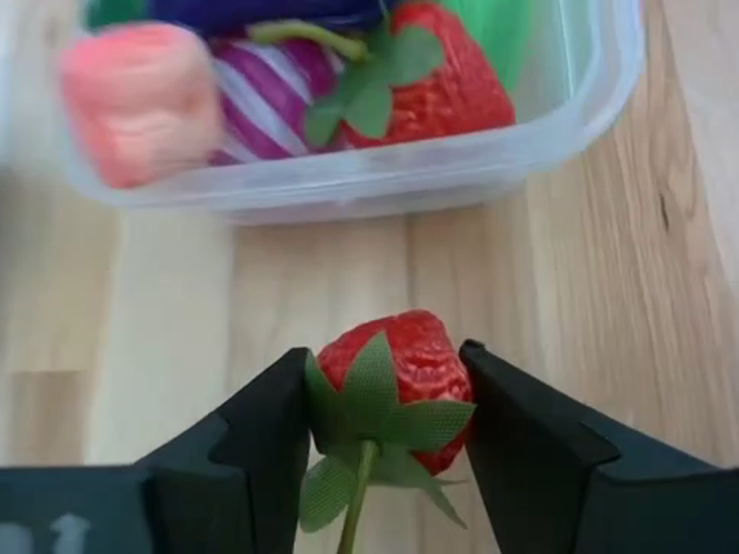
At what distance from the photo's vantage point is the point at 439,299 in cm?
13.9

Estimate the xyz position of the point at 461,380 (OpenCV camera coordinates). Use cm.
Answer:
(1.6, 1.8, 8.7)

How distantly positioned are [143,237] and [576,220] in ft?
0.436

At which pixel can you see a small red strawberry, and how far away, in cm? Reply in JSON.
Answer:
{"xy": [402, 368], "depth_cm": 8.7}

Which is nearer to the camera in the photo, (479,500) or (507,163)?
(507,163)

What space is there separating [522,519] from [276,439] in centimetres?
3.9

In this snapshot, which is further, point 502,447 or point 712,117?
point 712,117

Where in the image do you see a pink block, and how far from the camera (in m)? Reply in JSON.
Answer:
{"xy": [139, 100], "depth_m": 0.087}

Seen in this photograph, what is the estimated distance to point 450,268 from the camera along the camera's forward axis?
14.1 cm

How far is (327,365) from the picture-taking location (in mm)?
92

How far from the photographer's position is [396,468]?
0.091 meters

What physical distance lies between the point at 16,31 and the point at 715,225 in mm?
265

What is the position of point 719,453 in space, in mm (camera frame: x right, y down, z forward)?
(80, 40, 118)

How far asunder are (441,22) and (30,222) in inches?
6.27

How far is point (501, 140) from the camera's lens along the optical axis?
0.300 feet

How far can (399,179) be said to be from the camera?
0.310 ft

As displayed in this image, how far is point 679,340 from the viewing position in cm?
12.6

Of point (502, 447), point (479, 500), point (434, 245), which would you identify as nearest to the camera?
point (502, 447)

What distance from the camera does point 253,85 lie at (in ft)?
0.322

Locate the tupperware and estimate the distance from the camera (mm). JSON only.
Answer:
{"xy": [562, 131], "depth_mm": 91}
